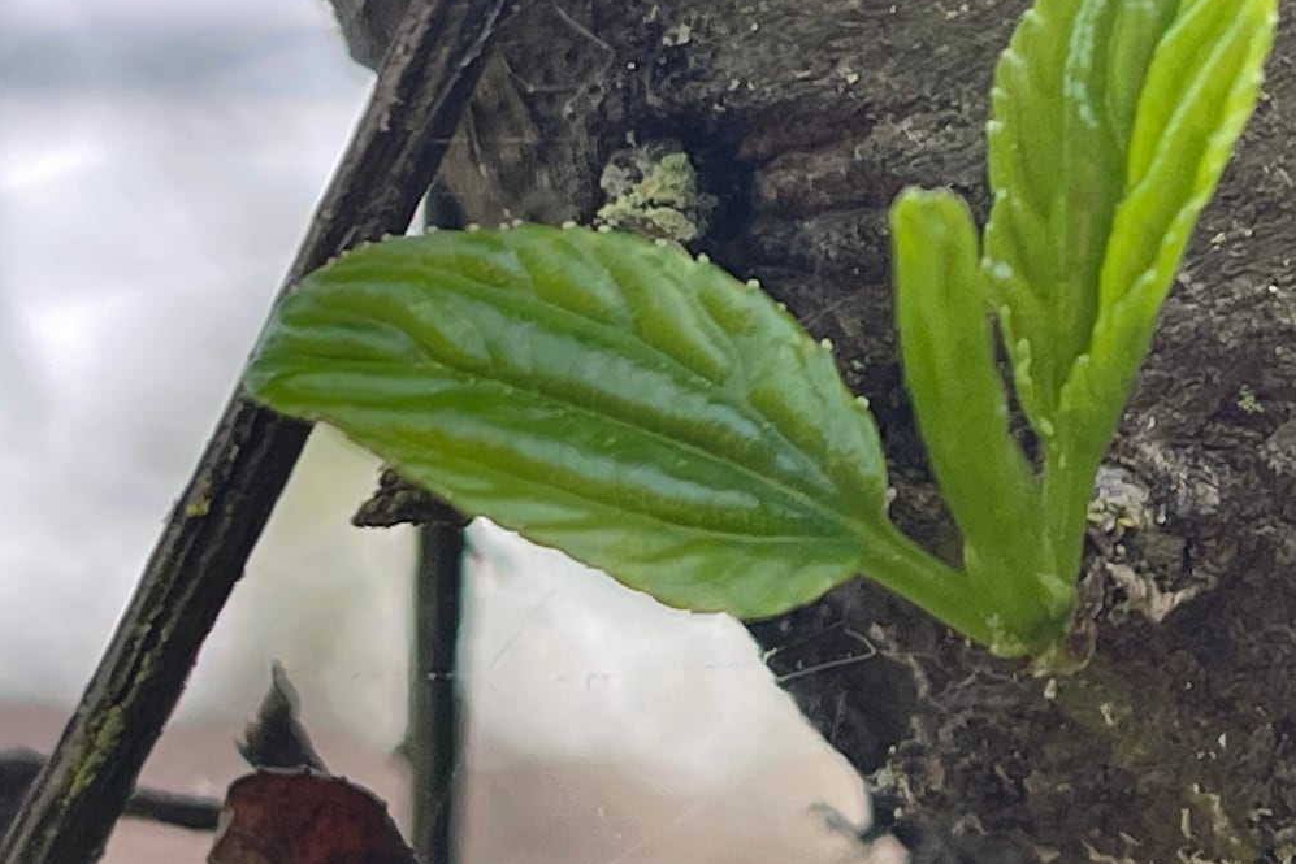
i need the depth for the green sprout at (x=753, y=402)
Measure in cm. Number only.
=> 9.5
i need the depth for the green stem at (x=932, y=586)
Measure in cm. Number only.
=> 9.6
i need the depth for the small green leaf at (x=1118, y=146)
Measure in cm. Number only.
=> 8.8
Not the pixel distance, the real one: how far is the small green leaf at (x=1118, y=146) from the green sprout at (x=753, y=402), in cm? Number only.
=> 2.1
